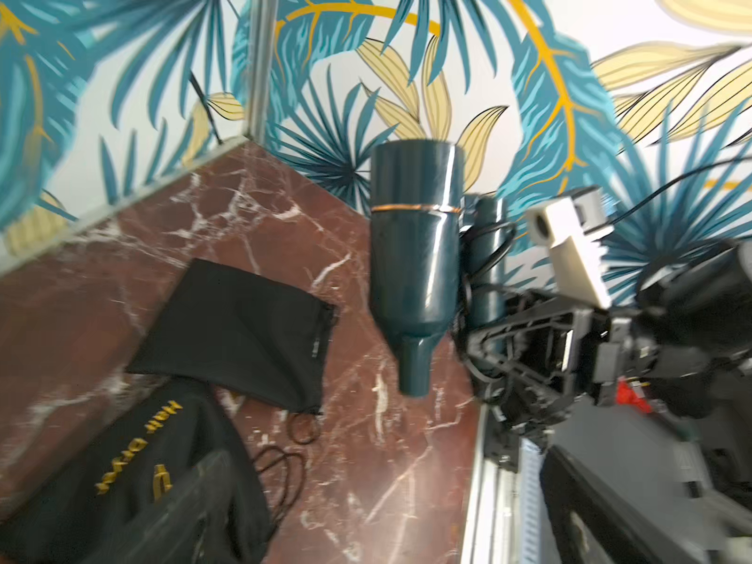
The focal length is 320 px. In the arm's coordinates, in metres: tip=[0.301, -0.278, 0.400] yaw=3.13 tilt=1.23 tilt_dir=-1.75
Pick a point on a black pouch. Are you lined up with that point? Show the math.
Black pouch: pixel (241, 332)
Where the gripper would land if it went straight down: (257, 541)
Error right in the picture ≈ -0.076 m
Error up in the picture ≈ 0.233 m
Picture right, in the arm's axes = (cos(yaw), sin(yaw)) = (cos(3.13), sin(3.13)) = (-1.000, 0.012)
Picture up, in the arm's axes = (-sin(yaw), cos(yaw)) = (-0.012, -1.000)
Move = error right · picture right + error up · picture up = -0.076 · (-1.000, 0.012) + 0.233 · (-0.012, -1.000) = (0.073, -0.234) m
Goal = tip + move = (0.301, -0.278) + (0.073, -0.234) = (0.374, -0.512) m
Length of the move = √(0.073² + (-0.234)²) = 0.245 m
Lined up (within 0.02 m)? 0.245 ≥ 0.02, so no
